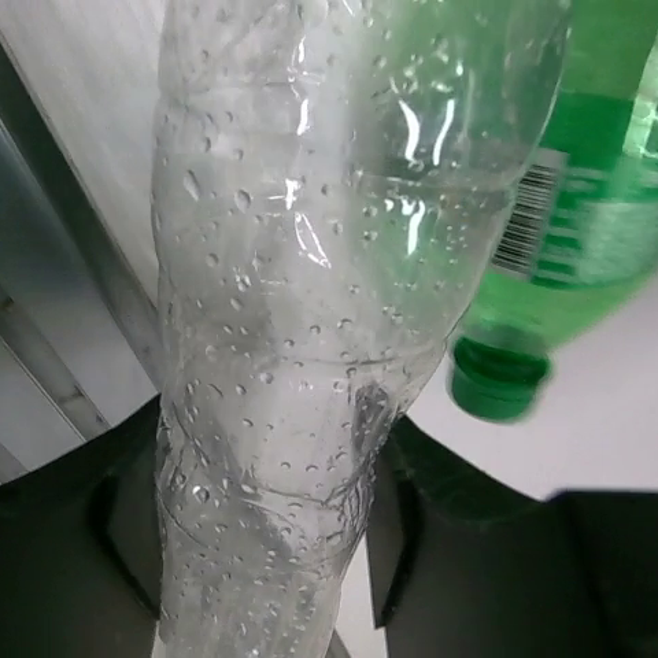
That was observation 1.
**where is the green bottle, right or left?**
right

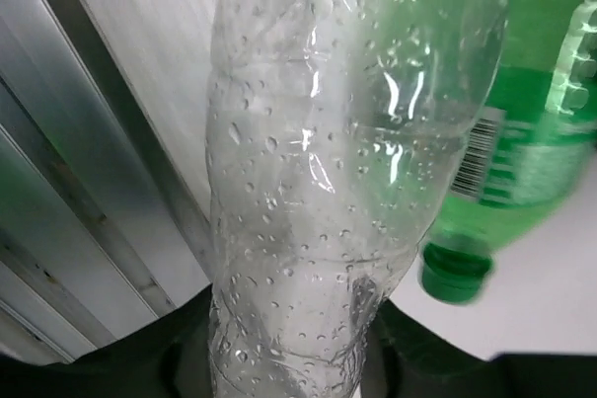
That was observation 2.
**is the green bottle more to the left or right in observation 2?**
right

